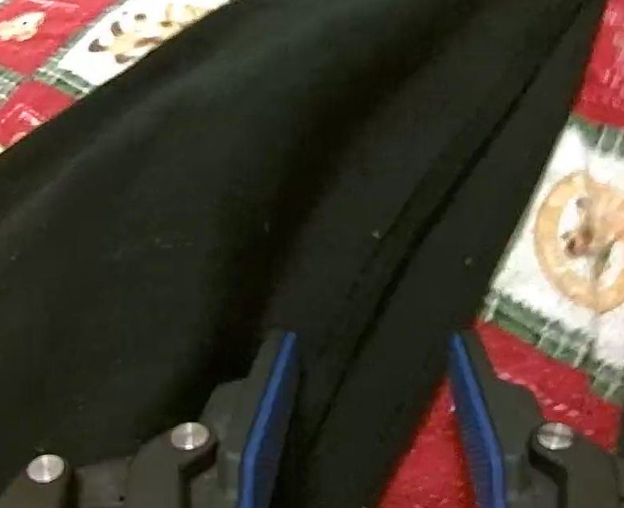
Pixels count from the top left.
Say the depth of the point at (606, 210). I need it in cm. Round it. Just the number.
16

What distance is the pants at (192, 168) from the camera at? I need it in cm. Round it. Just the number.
13

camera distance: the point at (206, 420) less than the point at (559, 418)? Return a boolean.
true

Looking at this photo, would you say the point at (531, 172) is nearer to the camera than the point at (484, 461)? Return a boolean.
false

